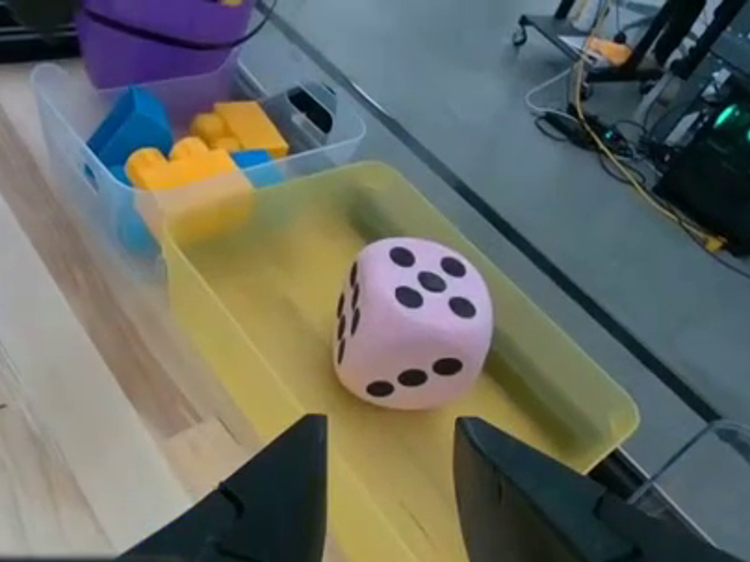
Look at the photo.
<question>Someone told to hand over the left one of the die at 413,342 and the blue block at 136,127, as seen in this photo, gives the die at 413,342. Was that wrong?
[A] no
[B] yes</question>
<answer>[B]</answer>
<question>Measured horizontally, which side edge of the photo is a shorter distance from the yellow building block at 193,203: left or right?
[A] right
[B] left</question>
<answer>[B]</answer>
<question>With image rows numbered from the top starting at zero, is the row number of the die at 413,342 larger than that of the yellow building block at 193,203?
[A] yes
[B] no</question>
<answer>[A]</answer>
<question>To touch the die at 413,342 and then the yellow building block at 193,203, should the gripper travel to the right or left?
[A] left
[B] right</question>
<answer>[A]</answer>
